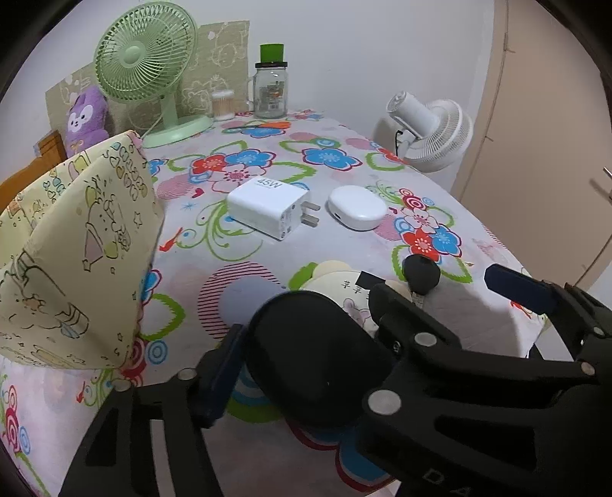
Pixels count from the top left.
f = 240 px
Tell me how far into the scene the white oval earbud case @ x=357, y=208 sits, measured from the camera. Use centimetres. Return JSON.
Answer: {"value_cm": 18.9}
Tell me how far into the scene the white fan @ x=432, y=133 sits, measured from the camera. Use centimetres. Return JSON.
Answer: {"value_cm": 56.0}
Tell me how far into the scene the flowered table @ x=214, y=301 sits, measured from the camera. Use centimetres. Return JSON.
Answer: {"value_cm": 14.3}
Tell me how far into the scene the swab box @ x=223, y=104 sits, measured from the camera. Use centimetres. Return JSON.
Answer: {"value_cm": 42.8}
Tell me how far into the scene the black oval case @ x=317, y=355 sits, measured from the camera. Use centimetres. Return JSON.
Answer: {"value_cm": 9.7}
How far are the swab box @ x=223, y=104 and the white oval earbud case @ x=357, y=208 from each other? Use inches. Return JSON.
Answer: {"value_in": 18.7}
